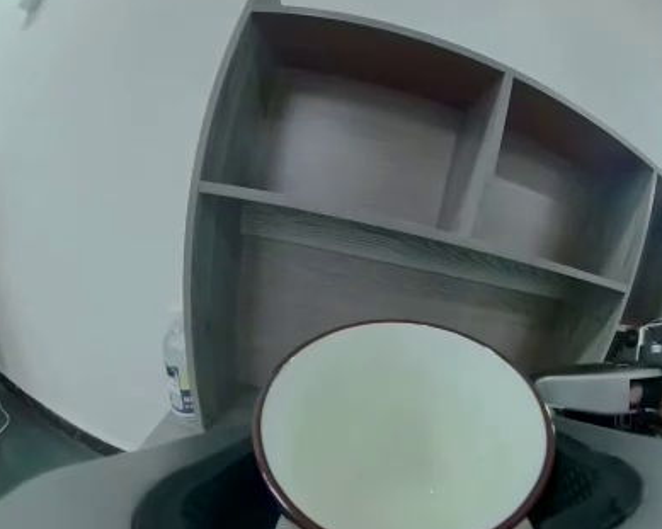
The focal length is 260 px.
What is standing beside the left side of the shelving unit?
A clear bottle with a label is standing next to the left side of the shelving unit.
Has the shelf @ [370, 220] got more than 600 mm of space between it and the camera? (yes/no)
No
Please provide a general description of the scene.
A round, pale object with a dark brown rim occupies the foreground, close to the camera. Behind it stands a grey, wood-grained shelving unit with open, empty compartments, set against a plain, light-coloured wall. A labelled bottle is visible on the left, and part of some mechanical equipment appears at the right edge.
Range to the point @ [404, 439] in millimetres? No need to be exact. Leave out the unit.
71
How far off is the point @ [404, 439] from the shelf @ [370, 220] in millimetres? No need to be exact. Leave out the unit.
225
